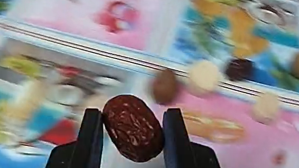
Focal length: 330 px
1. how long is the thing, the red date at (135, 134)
At its longest, the red date at (135, 134) measures roughly 27 mm.
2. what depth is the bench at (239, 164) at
The range from the camera to the bench at (239, 164) is 200 mm.
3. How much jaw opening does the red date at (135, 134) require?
The red date at (135, 134) has a width of 18 mm.
